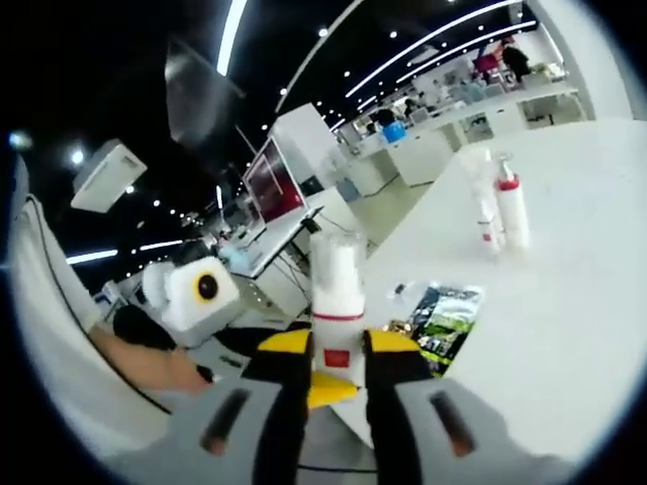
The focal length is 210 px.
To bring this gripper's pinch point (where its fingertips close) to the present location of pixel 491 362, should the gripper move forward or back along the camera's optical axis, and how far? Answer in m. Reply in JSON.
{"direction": "forward", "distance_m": 0.041}

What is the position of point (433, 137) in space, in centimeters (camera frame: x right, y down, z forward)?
(122.6, -125.4, 227.5)

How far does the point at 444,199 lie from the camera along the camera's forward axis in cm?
57.6

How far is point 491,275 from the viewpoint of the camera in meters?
0.27

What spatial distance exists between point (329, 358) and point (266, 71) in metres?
3.77

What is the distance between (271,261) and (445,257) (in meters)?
0.39

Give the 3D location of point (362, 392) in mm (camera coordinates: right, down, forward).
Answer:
(37, 226, 243)

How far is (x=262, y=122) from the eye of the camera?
4.16m

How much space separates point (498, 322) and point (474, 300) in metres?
0.06

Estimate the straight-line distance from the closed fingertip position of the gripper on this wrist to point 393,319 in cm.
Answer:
24.3

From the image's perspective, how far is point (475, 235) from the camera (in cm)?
37.2

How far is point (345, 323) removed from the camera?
9.6 cm

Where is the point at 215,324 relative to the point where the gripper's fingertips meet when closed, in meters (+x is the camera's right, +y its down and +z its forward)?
(-0.114, 0.020, 0.021)

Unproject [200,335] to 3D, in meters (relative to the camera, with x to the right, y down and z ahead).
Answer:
(-0.111, 0.081, 0.133)

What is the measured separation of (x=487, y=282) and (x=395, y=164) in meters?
3.02

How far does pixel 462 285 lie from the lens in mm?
301

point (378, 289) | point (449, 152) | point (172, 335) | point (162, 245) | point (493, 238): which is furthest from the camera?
point (162, 245)

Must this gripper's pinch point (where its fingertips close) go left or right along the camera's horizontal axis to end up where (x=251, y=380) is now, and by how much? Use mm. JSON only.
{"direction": "left", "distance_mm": 40}

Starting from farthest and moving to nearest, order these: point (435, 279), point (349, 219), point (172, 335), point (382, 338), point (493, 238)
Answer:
point (349, 219)
point (435, 279)
point (493, 238)
point (172, 335)
point (382, 338)

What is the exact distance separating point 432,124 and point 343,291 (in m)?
3.16

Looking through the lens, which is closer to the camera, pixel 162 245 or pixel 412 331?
pixel 412 331

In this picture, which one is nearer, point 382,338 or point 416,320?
point 382,338

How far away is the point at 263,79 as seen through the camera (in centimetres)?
265.0

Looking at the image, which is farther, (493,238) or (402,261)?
(402,261)

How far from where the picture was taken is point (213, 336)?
143 mm

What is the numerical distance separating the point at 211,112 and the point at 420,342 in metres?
0.71

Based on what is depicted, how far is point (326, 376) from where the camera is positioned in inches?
4.13
